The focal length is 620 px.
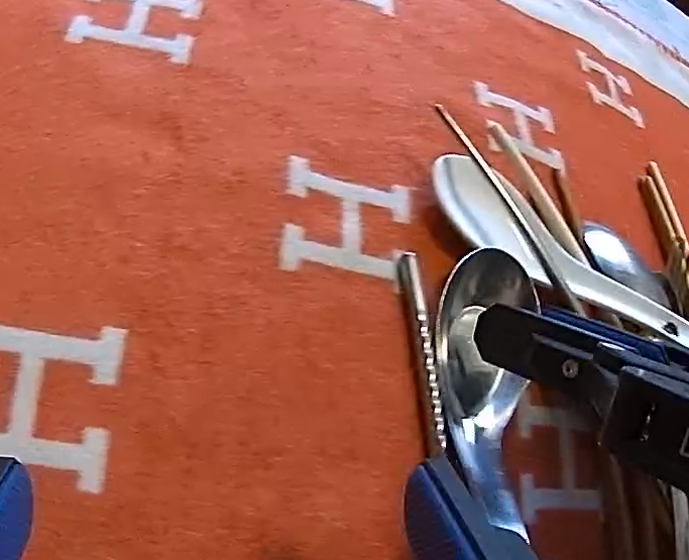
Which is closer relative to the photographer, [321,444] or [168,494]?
[168,494]

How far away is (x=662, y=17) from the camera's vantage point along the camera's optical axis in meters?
0.495

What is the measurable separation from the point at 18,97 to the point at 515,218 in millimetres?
177

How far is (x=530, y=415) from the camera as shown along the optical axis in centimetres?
20.4

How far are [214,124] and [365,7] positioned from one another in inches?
4.60

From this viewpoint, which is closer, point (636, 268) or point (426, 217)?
point (426, 217)

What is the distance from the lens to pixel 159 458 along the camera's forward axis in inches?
5.78

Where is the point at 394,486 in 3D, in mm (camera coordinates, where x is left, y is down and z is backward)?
(-16, 58, -171)

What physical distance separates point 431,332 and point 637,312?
0.284ft

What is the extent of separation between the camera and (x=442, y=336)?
0.196 m

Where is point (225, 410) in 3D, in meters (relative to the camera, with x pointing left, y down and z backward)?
(0.031, 0.035, -0.160)

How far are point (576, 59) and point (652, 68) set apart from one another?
0.108 metres

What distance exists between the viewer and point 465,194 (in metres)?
0.223

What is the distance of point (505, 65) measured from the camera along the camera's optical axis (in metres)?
0.300

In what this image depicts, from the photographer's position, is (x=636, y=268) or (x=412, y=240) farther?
(x=636, y=268)

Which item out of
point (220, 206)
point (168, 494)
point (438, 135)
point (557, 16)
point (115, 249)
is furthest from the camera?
point (557, 16)

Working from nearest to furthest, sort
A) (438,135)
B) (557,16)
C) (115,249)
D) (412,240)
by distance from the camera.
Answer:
(115,249) < (412,240) < (438,135) < (557,16)

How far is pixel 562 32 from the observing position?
352 millimetres

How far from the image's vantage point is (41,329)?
148 mm

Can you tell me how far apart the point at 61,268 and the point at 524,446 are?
0.156 metres

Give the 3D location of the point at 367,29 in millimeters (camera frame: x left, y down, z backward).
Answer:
(-14, -111, -264)

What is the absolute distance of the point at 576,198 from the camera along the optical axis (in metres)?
0.272

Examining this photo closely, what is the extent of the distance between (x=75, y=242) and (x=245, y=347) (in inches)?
2.23
